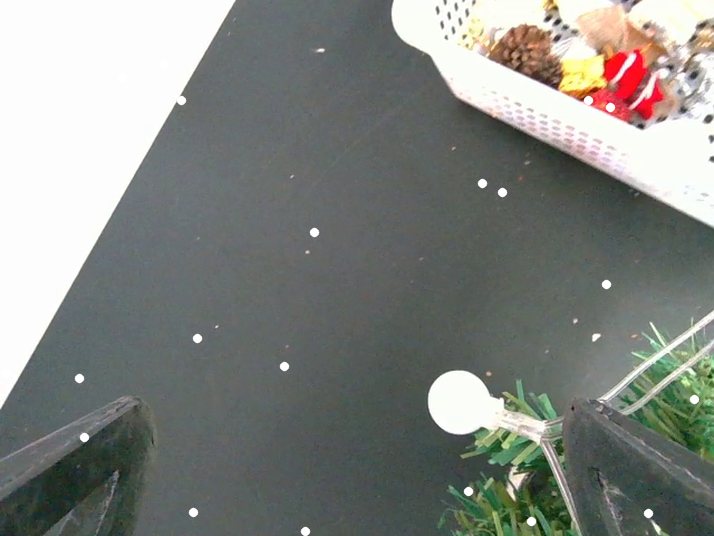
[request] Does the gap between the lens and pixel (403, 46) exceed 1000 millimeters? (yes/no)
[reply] No
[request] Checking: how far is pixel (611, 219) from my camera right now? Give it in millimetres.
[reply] 345
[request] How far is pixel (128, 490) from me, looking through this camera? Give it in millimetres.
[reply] 84
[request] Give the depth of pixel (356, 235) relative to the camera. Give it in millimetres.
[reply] 394
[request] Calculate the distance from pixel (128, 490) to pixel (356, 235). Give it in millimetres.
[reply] 321
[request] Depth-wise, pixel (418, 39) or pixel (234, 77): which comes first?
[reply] pixel (418, 39)
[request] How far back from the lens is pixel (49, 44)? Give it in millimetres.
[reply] 363
